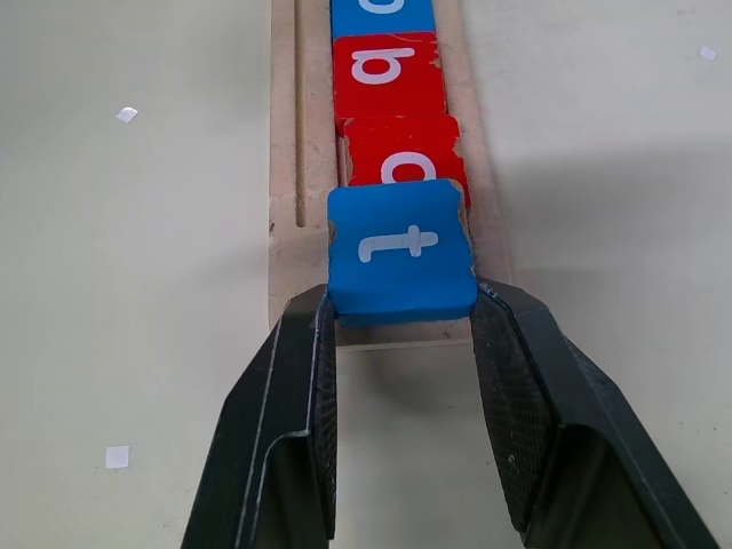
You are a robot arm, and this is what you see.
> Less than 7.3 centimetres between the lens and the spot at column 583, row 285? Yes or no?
no
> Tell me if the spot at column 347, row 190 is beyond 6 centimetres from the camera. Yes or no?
yes
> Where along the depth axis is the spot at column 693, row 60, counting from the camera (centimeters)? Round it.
around 15 centimetres
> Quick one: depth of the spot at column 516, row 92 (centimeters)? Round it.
around 14 centimetres
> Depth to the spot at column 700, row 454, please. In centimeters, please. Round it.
around 11 centimetres
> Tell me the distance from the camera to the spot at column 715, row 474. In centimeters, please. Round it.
around 10 centimetres
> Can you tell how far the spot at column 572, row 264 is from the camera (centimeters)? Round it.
around 12 centimetres
